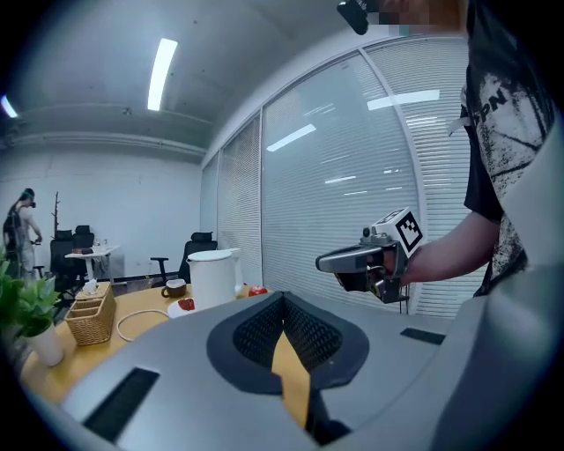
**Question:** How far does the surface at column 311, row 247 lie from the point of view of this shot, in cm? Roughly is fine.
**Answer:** I'd estimate 84 cm.

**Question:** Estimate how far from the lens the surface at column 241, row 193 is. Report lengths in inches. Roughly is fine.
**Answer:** It's 56 in away.

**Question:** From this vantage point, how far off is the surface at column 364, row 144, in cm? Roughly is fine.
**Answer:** Its depth is about 59 cm.

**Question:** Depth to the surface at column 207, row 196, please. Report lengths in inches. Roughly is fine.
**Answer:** Approximately 92 in.

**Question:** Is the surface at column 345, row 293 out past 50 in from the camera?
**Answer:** No.

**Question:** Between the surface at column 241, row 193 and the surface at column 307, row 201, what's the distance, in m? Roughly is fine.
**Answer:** roughly 0.85 m

